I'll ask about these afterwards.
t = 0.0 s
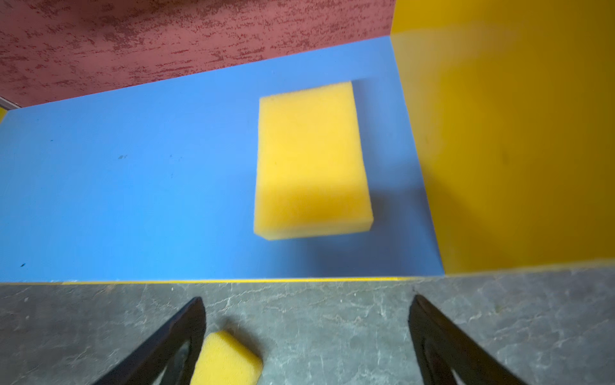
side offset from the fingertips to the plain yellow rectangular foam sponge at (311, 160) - Right: 0.3 cm.
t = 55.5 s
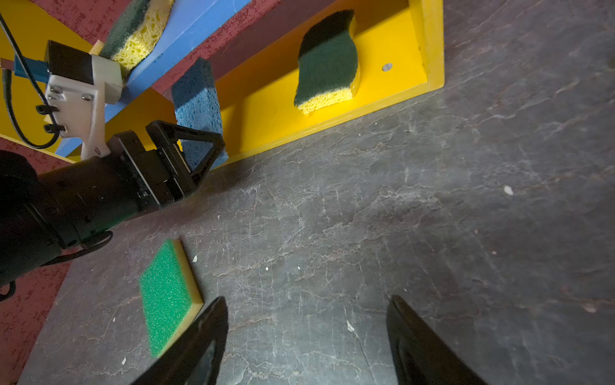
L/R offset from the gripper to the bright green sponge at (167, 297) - Left: 16.3 cm.
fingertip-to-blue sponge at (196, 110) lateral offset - Left: 13.5 cm.
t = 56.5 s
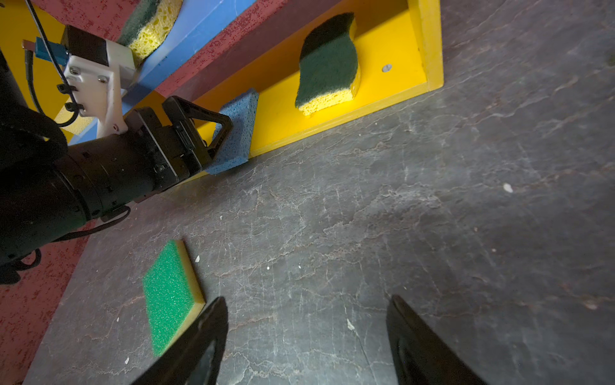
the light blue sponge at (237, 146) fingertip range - 23.6 cm.
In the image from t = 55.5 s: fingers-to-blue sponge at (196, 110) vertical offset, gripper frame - Up: 4.9 cm.
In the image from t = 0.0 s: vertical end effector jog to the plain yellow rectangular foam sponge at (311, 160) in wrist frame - Up: 4.0 cm.
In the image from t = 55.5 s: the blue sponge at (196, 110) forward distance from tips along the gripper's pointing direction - 21.6 cm.
